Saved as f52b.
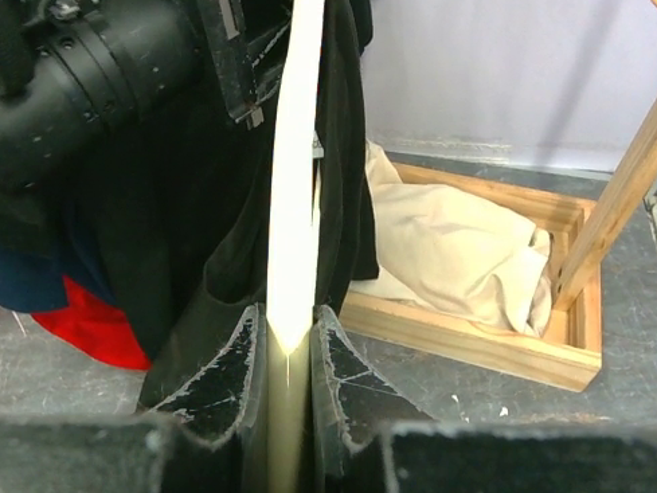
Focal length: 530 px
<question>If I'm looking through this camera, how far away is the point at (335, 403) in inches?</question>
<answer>about 3.2 inches</answer>
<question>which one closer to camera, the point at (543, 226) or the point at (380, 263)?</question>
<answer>the point at (380, 263)</answer>
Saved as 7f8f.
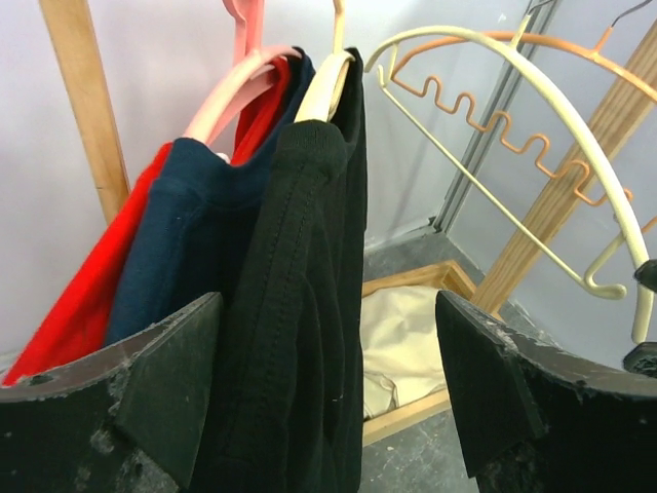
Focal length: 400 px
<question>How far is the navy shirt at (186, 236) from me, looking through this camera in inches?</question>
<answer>about 6.1 inches</answer>
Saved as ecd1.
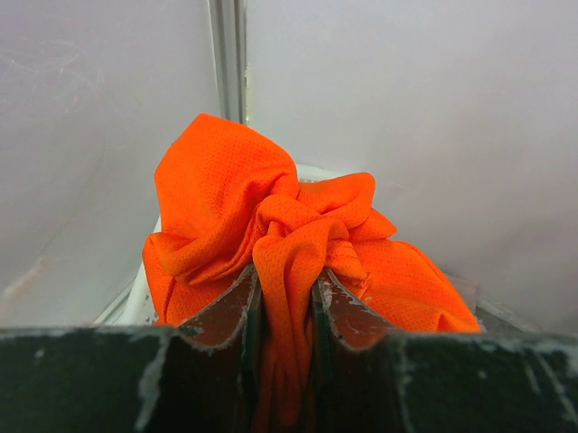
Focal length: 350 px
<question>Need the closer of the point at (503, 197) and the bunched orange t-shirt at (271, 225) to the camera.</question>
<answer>the bunched orange t-shirt at (271, 225)</answer>
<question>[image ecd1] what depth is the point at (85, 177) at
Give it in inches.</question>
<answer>about 14.7 inches</answer>
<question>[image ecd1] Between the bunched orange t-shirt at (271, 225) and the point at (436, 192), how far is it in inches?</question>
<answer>about 15.6 inches</answer>
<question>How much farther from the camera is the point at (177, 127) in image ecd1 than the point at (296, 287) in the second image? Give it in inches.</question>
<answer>12.9 inches</answer>
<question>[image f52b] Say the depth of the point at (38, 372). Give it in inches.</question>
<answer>about 21.0 inches</answer>
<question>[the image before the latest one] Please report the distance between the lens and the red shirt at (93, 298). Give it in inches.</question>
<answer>about 5.5 inches</answer>
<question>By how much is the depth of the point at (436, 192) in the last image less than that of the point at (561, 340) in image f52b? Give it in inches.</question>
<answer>4.1 inches</answer>
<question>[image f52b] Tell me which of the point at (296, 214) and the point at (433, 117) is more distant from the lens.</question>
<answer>the point at (433, 117)</answer>
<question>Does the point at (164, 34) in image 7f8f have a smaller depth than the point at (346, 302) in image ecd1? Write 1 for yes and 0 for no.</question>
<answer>0</answer>
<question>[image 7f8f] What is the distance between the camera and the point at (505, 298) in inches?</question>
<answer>about 25.9 inches</answer>
